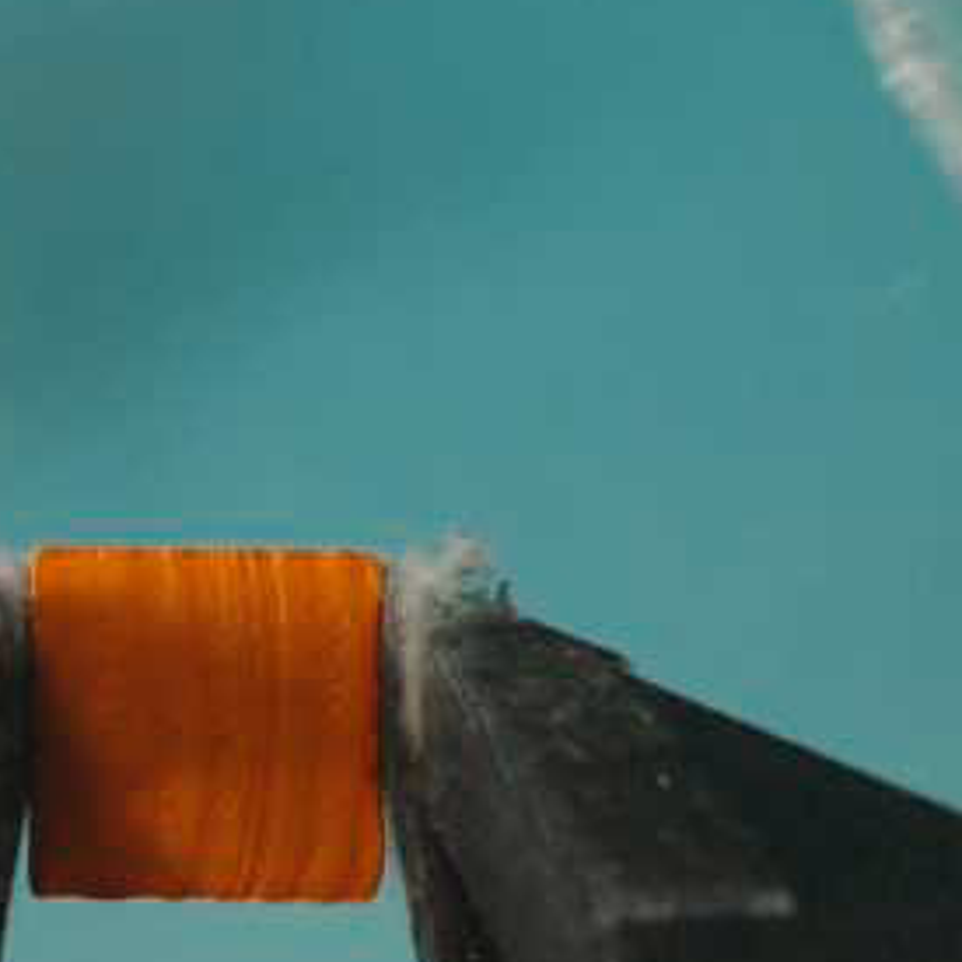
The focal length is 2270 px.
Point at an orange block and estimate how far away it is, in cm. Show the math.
Position in the image: (204, 676)
Opposite edges: (208, 550), (208, 897)
Size in pixels = 897 - 550 = 347 px
Physical size ≈ 2.1 cm
Depth = focal length * physical size / size in pixels = 2270 * 2.1 / 347 = 13.7 cm
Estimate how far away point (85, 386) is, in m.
0.31
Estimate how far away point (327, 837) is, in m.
0.14
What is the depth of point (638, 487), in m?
0.31
